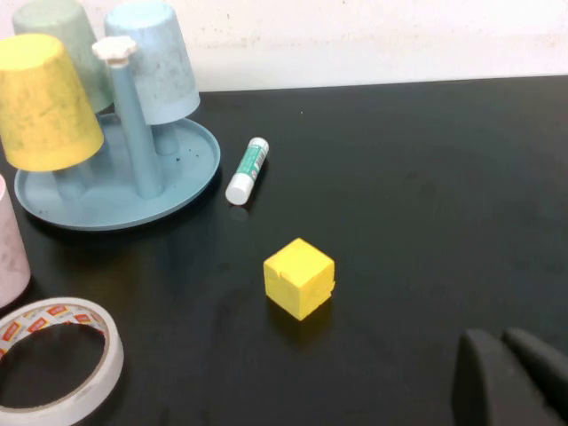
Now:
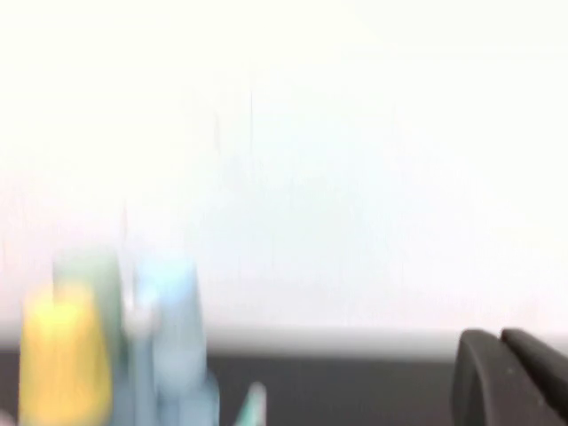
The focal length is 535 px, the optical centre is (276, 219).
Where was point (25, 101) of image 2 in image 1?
out of view
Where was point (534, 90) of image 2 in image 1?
out of view
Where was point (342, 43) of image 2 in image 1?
out of view
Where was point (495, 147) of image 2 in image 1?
out of view
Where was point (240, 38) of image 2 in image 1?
out of view
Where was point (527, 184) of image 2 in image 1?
out of view
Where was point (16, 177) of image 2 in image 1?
out of view
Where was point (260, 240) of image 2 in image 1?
out of view
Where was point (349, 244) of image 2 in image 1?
out of view
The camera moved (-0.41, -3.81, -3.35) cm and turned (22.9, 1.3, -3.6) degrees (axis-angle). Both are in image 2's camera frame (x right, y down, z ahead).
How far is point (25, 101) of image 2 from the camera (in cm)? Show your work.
Same point in image 1: out of view, so can't triangulate
Depth by eye ≈ 55.4 cm
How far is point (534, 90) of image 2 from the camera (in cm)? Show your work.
Same point in image 1: out of view, so can't triangulate
Depth by eye ≈ 51.1 cm
